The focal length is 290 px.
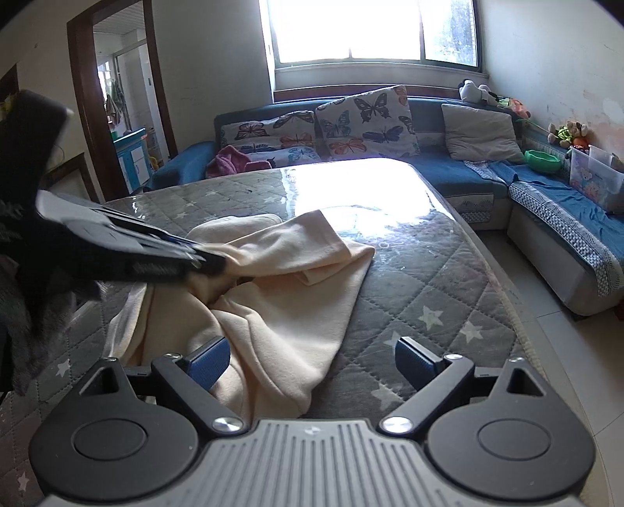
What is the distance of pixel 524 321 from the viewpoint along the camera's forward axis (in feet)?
0.674

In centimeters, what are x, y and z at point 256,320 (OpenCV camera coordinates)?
(-3.8, 3.4, 19.4)

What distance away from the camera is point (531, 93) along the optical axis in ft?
4.933

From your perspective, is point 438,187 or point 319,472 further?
point 438,187

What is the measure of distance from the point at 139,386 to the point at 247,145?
178.7cm

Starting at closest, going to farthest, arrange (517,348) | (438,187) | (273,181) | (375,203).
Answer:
(517,348)
(375,203)
(273,181)
(438,187)

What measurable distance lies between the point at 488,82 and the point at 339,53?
1.509 meters

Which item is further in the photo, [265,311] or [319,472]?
[265,311]

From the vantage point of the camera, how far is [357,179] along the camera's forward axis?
489mm

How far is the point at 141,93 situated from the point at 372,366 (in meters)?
4.640

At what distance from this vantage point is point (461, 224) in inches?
13.72

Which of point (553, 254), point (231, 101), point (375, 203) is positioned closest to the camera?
point (375, 203)

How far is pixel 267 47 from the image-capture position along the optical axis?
5.259 feet

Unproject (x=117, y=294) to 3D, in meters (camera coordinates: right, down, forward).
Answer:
(-0.239, 0.029, 0.297)

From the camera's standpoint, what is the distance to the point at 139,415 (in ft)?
0.172

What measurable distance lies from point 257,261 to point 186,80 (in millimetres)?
2069

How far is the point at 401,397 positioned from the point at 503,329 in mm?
112

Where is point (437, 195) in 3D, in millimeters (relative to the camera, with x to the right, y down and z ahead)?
(198, -120, 420)

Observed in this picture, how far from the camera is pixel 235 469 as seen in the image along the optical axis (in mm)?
44

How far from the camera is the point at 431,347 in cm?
20.5

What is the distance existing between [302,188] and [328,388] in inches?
14.43

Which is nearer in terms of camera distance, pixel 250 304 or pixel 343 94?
pixel 250 304

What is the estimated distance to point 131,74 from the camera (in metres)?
2.811
